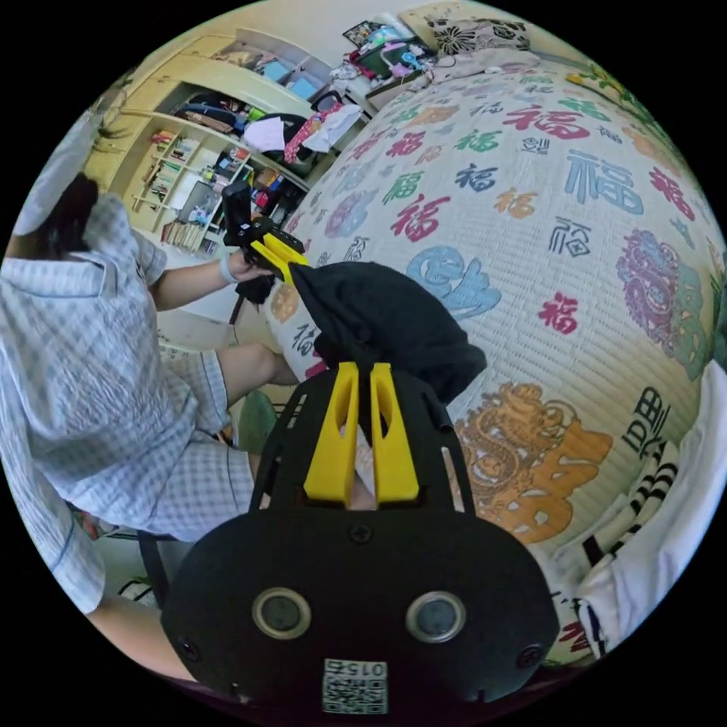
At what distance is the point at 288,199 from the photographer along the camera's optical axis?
1905 millimetres

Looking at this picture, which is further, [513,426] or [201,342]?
[201,342]

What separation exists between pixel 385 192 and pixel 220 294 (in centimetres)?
324.2

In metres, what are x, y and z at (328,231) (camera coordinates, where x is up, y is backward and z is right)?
(0.424, -0.564, -0.117)

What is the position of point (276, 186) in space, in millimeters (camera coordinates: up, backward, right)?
(2008, -1696, -988)

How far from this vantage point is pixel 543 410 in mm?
189

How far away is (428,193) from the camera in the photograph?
0.335 meters

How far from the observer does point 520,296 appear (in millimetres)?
221

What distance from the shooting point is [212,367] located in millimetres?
523

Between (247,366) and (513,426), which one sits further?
(247,366)

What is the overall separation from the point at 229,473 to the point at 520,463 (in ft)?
1.698

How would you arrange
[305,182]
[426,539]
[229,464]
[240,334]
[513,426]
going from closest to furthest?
[426,539], [513,426], [229,464], [305,182], [240,334]

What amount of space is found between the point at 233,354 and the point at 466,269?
2.207 feet

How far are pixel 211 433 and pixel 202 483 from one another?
0.216m

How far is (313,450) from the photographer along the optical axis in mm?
72

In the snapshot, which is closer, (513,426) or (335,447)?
(335,447)

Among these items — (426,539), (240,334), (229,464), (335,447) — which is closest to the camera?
(426,539)

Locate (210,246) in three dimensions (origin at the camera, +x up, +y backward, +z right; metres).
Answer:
(1.470, -1.878, -1.837)

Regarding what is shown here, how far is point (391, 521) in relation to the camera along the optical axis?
0.048 m

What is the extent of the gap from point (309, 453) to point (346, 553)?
0.123 feet

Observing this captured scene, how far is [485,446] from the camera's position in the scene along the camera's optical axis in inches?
8.87

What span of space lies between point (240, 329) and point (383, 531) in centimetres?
336.6

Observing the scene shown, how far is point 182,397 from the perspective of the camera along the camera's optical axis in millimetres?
397
